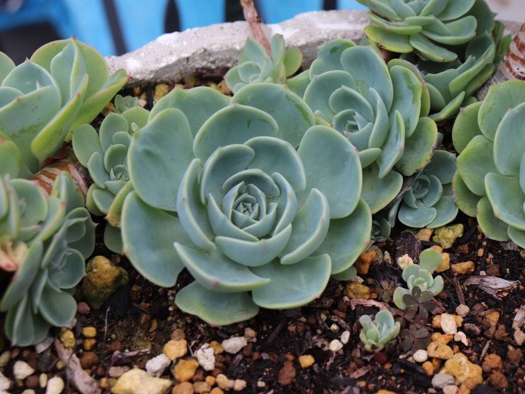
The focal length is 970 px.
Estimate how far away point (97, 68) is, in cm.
53.4
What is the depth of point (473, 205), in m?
0.536
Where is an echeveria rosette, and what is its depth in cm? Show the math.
Position in the image: (242, 202)
Edges: (128, 164), (367, 241)
Apparent size = sqrt((367 - 128)^2 + (241 - 164)^2) = 251 px
True size ≈ 12.5 cm
Depth = focal length * true size / apparent size = 970 * 12.5 / 251 = 48.3 cm
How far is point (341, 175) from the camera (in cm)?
49.2
